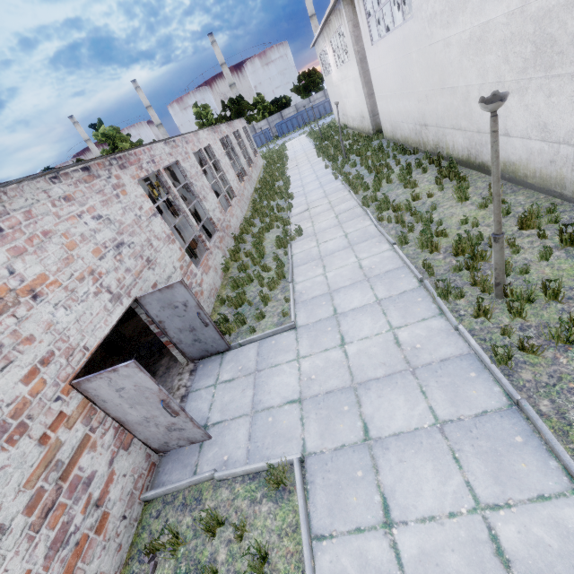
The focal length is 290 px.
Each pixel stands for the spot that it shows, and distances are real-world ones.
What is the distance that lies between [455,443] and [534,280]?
11.6ft

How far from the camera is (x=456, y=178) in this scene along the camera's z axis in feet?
31.3

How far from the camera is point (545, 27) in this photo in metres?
5.67

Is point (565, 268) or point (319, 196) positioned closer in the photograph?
point (565, 268)

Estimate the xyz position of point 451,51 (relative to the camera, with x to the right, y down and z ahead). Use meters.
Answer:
(5.02, -7.18, 8.75)

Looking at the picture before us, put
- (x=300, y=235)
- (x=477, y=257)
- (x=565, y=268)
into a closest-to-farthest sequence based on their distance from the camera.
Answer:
(x=565, y=268)
(x=477, y=257)
(x=300, y=235)

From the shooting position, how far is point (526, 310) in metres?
4.84

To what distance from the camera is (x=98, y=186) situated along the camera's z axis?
21.1ft

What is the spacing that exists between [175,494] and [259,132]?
59.3 meters

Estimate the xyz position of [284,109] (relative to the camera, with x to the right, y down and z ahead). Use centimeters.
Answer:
(-43, -3360, 5444)

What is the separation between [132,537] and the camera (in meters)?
4.45

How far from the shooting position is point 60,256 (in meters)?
4.96

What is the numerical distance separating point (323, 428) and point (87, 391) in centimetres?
375

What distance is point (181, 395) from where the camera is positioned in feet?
21.4

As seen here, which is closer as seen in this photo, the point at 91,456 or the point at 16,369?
the point at 16,369

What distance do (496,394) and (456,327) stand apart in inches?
50.7

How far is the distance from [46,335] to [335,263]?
682 centimetres

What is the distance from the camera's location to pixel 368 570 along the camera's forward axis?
10.2ft

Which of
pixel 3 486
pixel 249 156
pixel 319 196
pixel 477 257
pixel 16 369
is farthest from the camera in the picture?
pixel 249 156

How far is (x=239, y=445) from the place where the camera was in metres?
4.99

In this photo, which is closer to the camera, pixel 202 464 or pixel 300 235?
pixel 202 464

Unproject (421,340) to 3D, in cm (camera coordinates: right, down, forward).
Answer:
(244, 97, 521)

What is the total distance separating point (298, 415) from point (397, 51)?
1495 centimetres
